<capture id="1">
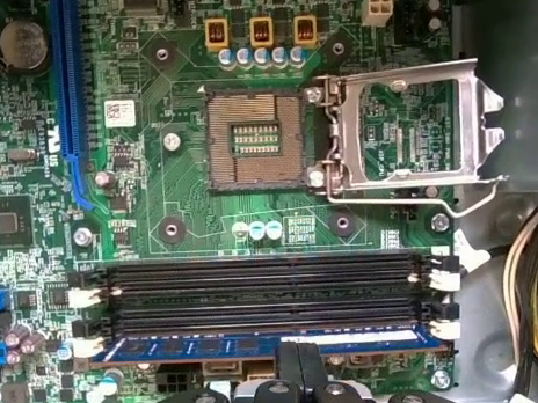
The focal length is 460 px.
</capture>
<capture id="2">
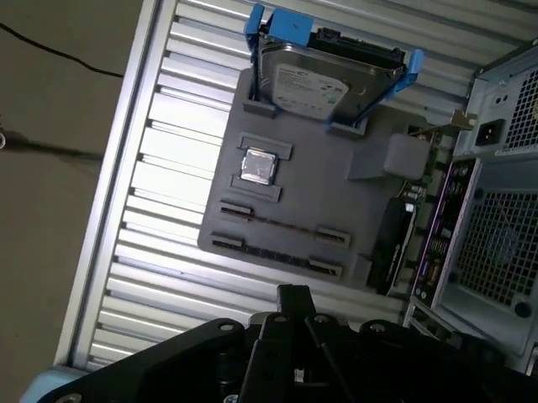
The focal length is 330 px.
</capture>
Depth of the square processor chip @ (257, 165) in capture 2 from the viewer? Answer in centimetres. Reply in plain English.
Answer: Its depth is about 35.4cm.
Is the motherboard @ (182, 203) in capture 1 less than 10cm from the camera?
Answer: No.
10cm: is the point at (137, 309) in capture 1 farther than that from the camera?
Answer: Yes.
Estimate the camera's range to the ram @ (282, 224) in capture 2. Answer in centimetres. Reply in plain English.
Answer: About 36.7cm.
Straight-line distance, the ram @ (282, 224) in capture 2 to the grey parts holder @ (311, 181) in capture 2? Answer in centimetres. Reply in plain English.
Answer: Around 5.7cm, point to point.
